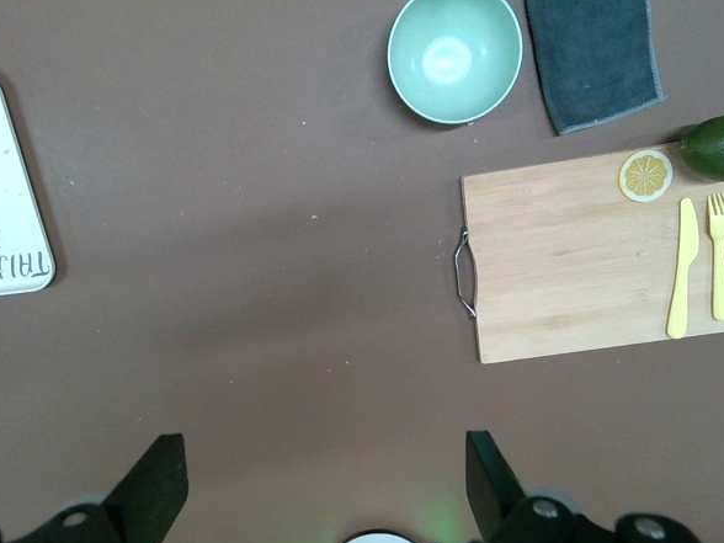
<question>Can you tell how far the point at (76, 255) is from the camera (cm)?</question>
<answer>58.3 centimetres.</answer>
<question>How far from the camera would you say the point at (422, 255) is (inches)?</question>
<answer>22.7 inches.</answer>
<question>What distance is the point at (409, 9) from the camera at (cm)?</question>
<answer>45.8 centimetres.</answer>
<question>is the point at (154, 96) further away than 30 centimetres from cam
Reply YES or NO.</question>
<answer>YES.</answer>
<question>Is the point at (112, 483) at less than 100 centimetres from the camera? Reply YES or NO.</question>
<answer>YES.</answer>
